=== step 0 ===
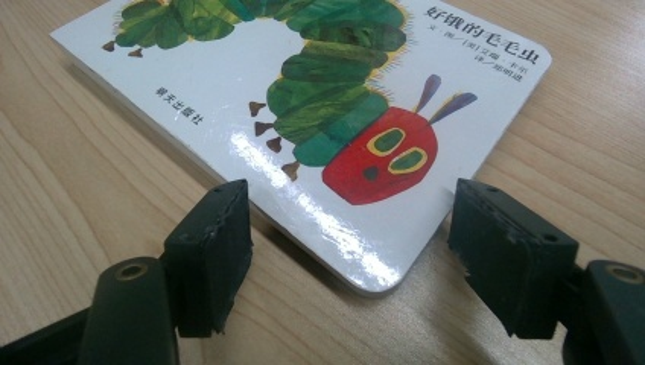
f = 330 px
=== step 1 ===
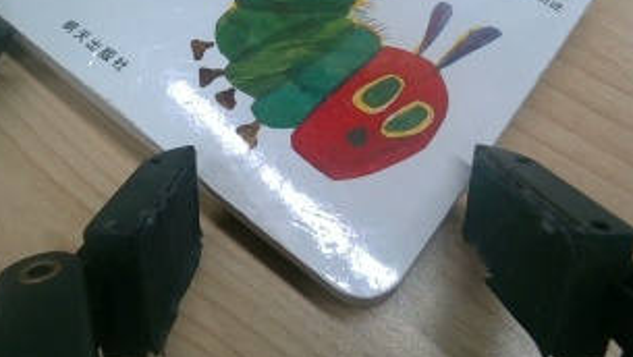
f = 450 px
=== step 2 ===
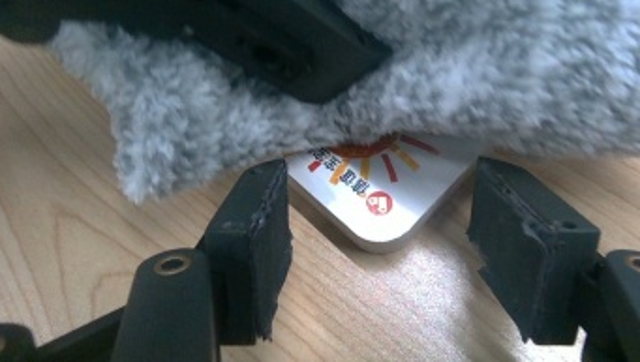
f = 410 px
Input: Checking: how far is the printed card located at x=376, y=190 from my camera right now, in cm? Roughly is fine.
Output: Maybe 11 centimetres.
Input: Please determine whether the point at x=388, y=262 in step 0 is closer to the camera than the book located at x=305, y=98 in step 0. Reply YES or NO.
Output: YES
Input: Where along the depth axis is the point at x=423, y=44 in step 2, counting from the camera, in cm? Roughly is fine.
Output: It's roughly 8 centimetres from the lens.
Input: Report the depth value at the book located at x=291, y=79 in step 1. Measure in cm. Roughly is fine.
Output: The camera is 10 centimetres from the book located at x=291, y=79 in step 1.
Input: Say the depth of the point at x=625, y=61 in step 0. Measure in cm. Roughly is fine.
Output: Depth: 14 centimetres.
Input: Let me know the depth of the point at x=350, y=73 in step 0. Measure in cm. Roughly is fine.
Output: Approximately 13 centimetres.
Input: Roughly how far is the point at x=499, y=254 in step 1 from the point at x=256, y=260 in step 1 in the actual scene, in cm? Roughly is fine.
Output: They're about 5 centimetres apart.
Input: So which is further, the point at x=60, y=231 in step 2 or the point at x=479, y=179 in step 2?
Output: That would be the point at x=60, y=231 in step 2.
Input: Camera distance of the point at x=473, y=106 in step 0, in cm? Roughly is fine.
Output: It's roughly 12 centimetres from the lens.
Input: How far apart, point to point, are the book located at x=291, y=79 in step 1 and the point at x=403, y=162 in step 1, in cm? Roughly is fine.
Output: It's about 3 centimetres.
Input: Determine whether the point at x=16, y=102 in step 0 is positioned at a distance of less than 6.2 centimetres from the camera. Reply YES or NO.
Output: NO
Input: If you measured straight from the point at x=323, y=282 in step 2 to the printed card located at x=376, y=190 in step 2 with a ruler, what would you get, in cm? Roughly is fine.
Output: Just about 3 centimetres.
